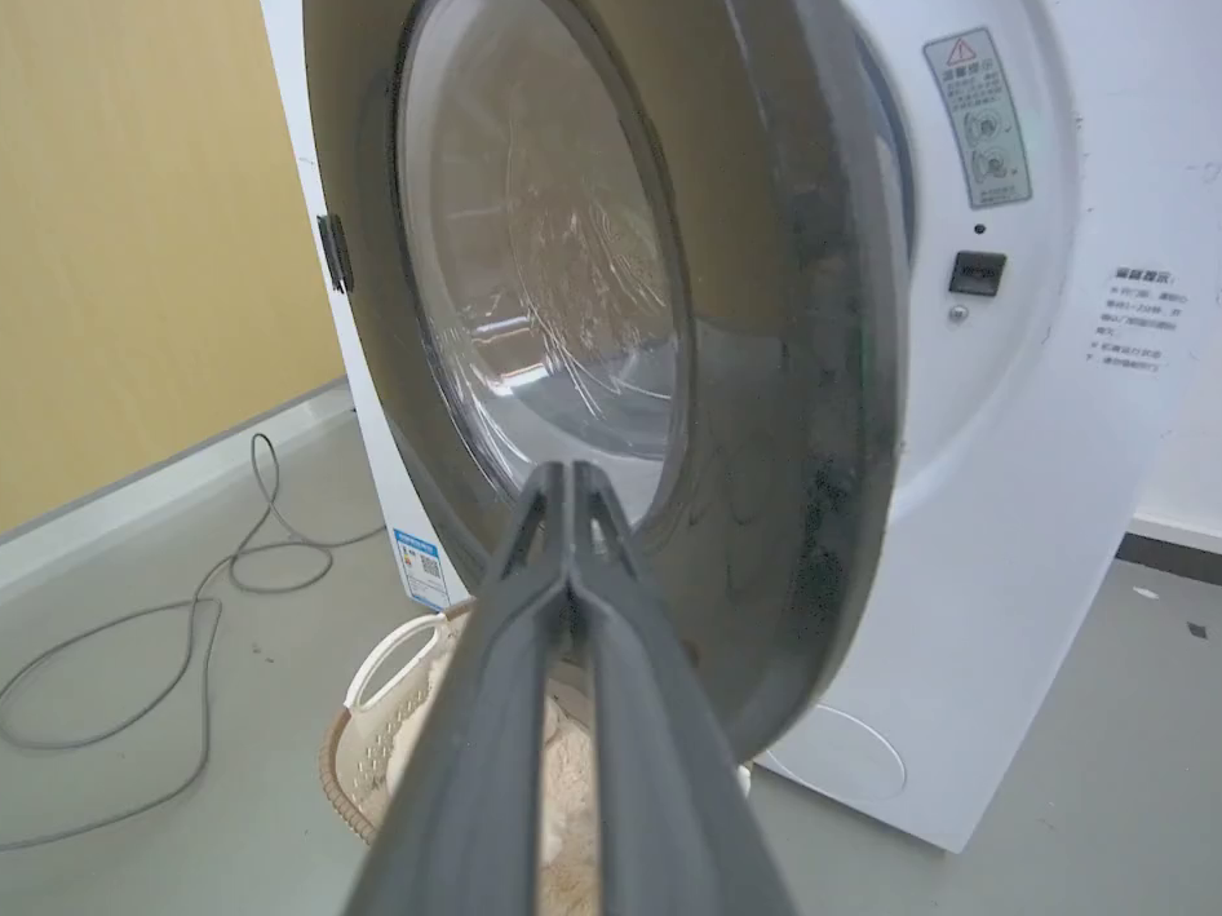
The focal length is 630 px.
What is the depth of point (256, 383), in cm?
116.6
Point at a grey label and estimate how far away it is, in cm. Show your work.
Location: (964, 61)
Opposite edges: (956, 35), (1007, 203)
Size in the image = √((1007 - 956)² + (203 - 35)²) = 176 px
True size ≈ 8.3 cm
Distance from the camera = focal length × true size / size in the image = 630 × 8.3 / 176 = 29.7 cm
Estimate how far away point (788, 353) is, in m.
0.142
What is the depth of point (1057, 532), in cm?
34.5
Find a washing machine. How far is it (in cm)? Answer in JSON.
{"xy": [780, 246], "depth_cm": 13.3}
